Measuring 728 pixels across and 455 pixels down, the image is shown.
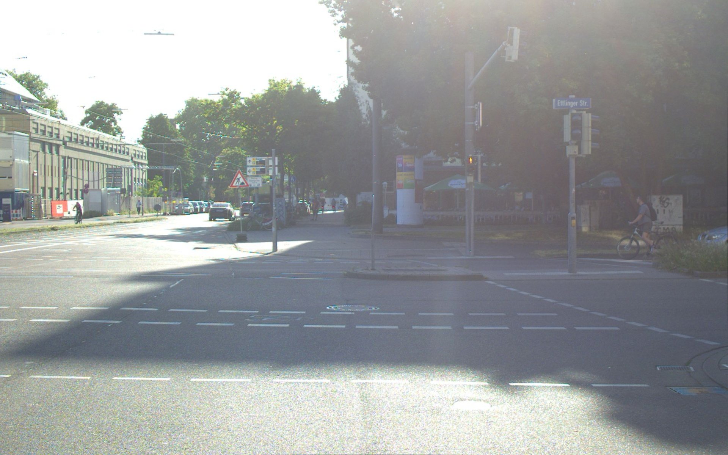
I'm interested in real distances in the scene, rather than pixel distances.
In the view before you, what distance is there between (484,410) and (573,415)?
0.72 meters

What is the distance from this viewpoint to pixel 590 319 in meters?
17.6

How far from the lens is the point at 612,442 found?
349 inches

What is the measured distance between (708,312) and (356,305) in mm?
5108

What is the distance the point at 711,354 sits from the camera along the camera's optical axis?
13.9 meters

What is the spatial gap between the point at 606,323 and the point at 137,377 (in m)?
7.77

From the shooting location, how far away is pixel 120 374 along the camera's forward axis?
11717mm

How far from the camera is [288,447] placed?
27.6 ft

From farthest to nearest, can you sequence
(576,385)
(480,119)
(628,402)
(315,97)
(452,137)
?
(315,97) → (452,137) → (480,119) → (576,385) → (628,402)

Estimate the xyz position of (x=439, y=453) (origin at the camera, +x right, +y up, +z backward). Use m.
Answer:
(0.50, -1.46, -8.30)

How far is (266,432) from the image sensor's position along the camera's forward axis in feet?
29.6

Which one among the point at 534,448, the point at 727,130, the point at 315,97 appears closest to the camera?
the point at 534,448

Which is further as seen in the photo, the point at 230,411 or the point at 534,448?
the point at 230,411

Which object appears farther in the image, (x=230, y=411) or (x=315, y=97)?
(x=315, y=97)

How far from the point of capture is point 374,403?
10366 millimetres

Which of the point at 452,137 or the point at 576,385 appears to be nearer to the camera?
the point at 576,385

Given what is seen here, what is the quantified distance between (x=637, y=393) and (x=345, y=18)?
4253 cm

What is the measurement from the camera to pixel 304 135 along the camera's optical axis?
76.8m

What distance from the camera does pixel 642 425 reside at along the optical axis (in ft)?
31.0

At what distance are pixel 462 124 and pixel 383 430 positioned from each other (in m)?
36.8

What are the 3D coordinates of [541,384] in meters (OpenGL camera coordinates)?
(1.60, -1.44, -11.61)

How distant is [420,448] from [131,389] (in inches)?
131

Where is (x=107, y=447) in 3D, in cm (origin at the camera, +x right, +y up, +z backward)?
(-163, -143, -832)
